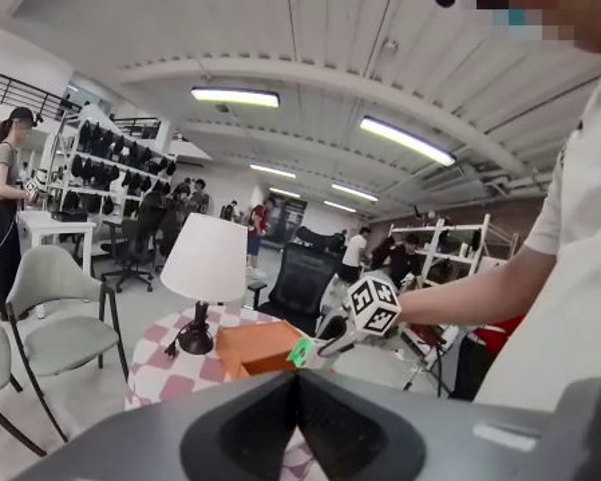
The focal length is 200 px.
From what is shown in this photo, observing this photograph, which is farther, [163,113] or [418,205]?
[418,205]

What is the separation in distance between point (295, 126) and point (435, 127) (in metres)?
2.184

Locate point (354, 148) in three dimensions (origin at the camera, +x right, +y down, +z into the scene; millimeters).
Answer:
(978, -1708, 3605)

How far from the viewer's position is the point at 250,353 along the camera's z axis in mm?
442

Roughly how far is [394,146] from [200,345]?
3.599 meters

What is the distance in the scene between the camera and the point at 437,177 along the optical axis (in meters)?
3.076

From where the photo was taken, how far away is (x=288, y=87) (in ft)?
7.661

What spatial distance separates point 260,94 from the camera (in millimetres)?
2059

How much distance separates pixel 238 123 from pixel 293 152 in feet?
4.200

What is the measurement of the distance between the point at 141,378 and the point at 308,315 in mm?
1498

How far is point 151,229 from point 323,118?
277.7 cm

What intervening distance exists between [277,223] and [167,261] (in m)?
4.708

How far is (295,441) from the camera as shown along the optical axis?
28.3 cm

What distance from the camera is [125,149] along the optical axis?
2333mm

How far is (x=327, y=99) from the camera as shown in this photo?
2.421m

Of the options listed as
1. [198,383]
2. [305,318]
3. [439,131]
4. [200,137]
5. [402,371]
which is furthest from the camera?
[200,137]

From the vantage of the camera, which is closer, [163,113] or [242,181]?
[163,113]

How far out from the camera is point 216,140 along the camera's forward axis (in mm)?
4281

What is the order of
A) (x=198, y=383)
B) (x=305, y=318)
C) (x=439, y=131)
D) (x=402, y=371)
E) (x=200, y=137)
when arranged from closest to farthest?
1. (x=198, y=383)
2. (x=305, y=318)
3. (x=402, y=371)
4. (x=439, y=131)
5. (x=200, y=137)

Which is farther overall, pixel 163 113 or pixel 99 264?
pixel 163 113

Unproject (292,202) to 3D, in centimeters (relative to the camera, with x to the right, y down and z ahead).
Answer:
(-19.9, -96.3, 519.2)

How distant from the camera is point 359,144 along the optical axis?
3.375 m

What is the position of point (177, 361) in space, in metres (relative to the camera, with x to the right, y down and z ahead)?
(-0.311, 0.295, 0.398)
